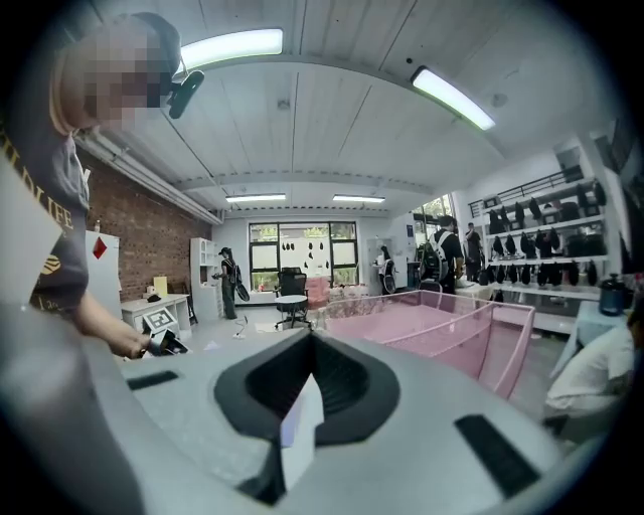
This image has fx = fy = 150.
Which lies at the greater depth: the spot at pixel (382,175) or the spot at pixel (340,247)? the spot at pixel (340,247)
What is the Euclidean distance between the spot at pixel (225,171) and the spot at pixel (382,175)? 3.02 m
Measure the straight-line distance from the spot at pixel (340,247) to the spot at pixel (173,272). 4.38 m
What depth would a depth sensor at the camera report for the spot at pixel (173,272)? 2.59 m
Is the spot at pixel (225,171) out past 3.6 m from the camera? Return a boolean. false
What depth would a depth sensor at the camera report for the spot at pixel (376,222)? 4.78 m
